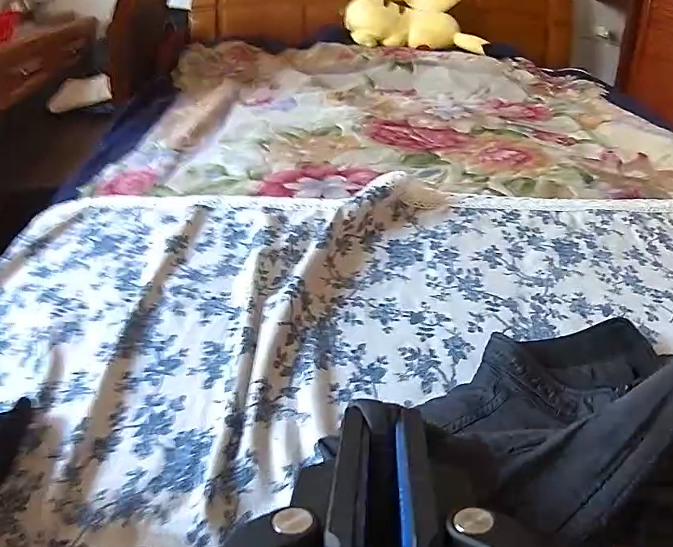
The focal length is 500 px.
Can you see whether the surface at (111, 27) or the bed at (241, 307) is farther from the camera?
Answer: surface at (111, 27)
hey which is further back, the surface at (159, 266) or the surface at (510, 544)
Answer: surface at (159, 266)
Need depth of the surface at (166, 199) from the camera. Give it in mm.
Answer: 733
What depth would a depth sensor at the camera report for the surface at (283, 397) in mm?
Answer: 410
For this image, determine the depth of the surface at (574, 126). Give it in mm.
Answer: 1109
